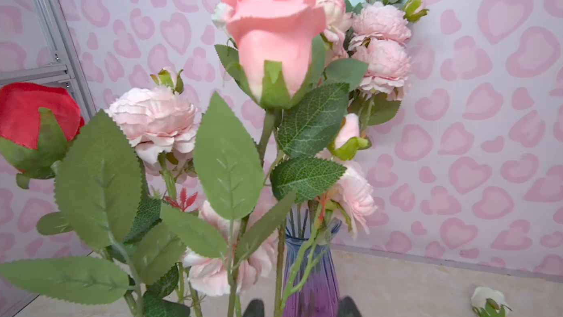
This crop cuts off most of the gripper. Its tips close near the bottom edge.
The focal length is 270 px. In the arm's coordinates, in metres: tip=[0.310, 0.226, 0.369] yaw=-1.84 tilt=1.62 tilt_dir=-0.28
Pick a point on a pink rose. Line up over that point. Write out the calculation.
Pink rose: at (274, 24)
Where the gripper would land: below the image
Error right in the image ≈ -0.003 m
Error up in the image ≈ 0.069 m
Image right, in the arm's axes = (cos(yaw), sin(yaw)) = (cos(-1.84), sin(-1.84)) = (-0.266, -0.964)
Image up, in the arm's axes = (-sin(yaw), cos(yaw)) = (0.964, -0.266)
Move = error right × image right + error up × image up = -0.003 × (-0.266, -0.964) + 0.069 × (0.964, -0.266) = (0.067, -0.015) m
New position = tip + move = (0.310, 0.226) + (0.067, -0.015) = (0.377, 0.211) m
Distance to move = √(0.067² + (-0.015)²) = 0.069 m
Lined up before moving (within 0.02 m)? 0.069 ≥ 0.02, so no
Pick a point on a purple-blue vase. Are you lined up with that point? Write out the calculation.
Purple-blue vase: at (309, 305)
Where the gripper would land: below the image
Error right in the image ≈ 0.003 m
Error up in the image ≈ 0.228 m
Image right, in the arm's axes = (cos(yaw), sin(yaw)) = (cos(-1.84), sin(-1.84)) = (-0.266, -0.964)
Image up, in the arm's axes = (-sin(yaw), cos(yaw)) = (0.964, -0.266)
Move = error right × image right + error up × image up = 0.003 × (-0.266, -0.964) + 0.228 × (0.964, -0.266) = (0.219, -0.064) m
New position = tip + move = (0.310, 0.226) + (0.219, -0.064) = (0.529, 0.162) m
Distance to move = √(0.219² + (-0.064)²) = 0.228 m
Lined up (within 0.02 m)? 0.228 ≥ 0.02, so no
